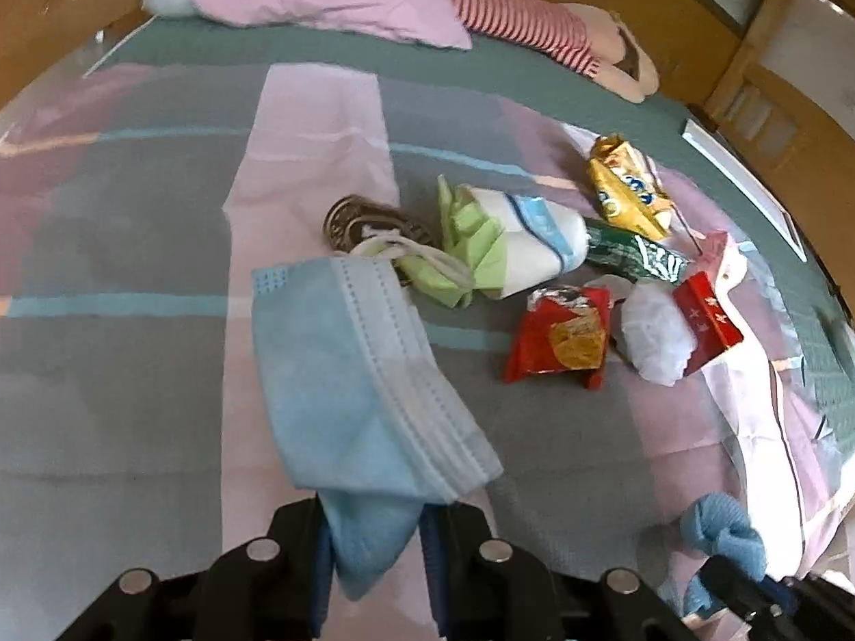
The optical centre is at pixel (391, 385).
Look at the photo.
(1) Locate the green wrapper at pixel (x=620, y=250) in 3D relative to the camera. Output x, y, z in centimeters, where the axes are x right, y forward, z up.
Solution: (20.9, 30.9, 10.1)
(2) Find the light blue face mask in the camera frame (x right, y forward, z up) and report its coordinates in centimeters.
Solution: (-0.1, 8.4, -1.2)
